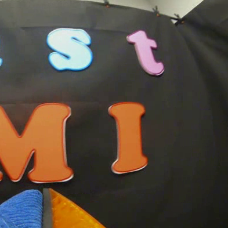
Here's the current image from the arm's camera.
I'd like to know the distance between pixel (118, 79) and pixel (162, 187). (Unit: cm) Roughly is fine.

51 centimetres

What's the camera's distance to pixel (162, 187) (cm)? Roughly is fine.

70 centimetres

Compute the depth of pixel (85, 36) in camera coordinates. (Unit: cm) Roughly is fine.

71 centimetres

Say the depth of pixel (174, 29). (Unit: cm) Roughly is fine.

101 centimetres

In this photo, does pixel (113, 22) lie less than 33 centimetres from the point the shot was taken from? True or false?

false

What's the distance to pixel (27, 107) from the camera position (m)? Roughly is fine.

0.54 metres

